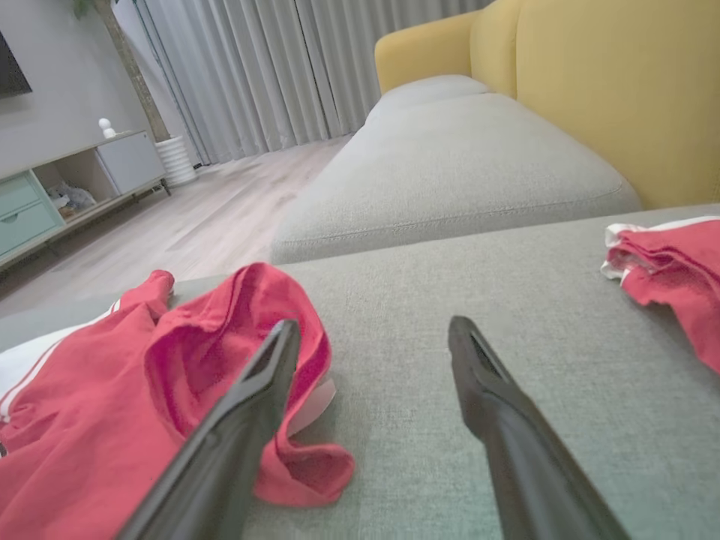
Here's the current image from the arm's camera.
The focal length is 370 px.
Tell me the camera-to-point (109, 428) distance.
About 181 mm from the camera.

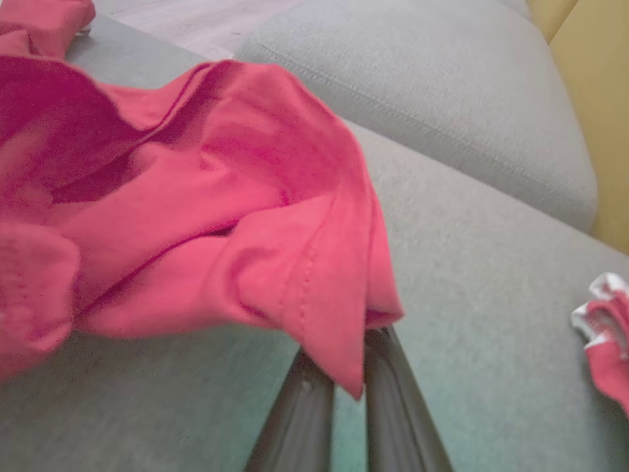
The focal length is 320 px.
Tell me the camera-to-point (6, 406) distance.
About 99 mm from the camera.

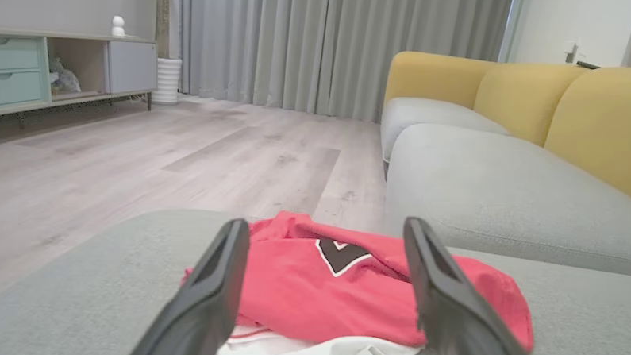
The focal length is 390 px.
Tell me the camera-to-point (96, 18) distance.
About 2700 mm from the camera.

